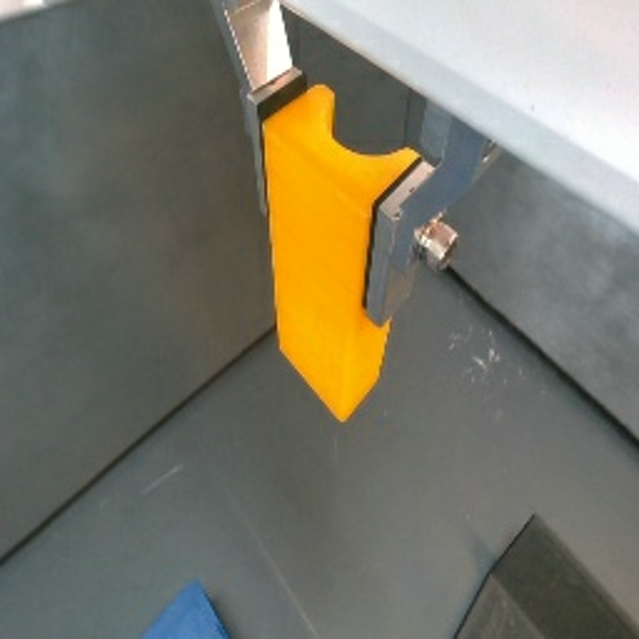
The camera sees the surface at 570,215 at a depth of 324 mm.
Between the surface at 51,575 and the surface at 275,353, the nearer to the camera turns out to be the surface at 51,575.
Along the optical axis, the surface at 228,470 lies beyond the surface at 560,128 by 212 mm.
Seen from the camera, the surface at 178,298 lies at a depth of 283 mm.
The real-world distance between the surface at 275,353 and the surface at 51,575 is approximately 185 mm.
